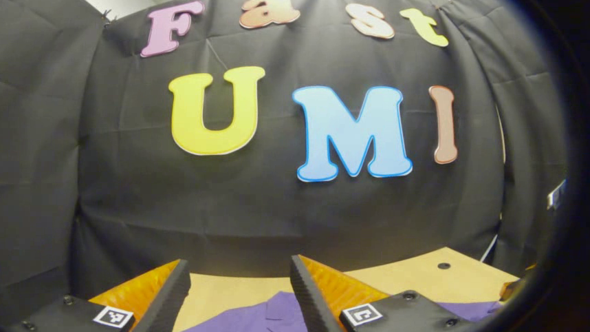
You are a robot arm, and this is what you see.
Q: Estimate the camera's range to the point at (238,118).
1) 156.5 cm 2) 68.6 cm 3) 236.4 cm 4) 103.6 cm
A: 2) 68.6 cm
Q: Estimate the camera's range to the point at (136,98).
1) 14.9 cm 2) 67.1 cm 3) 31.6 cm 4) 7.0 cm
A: 2) 67.1 cm
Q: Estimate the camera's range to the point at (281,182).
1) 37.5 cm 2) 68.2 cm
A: 2) 68.2 cm
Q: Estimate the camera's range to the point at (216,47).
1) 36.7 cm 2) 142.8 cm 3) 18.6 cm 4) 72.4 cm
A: 4) 72.4 cm
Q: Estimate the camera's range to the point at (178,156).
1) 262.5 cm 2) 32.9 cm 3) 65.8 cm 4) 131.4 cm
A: 3) 65.8 cm
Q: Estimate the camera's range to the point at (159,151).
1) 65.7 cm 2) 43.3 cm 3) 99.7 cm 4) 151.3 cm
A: 1) 65.7 cm
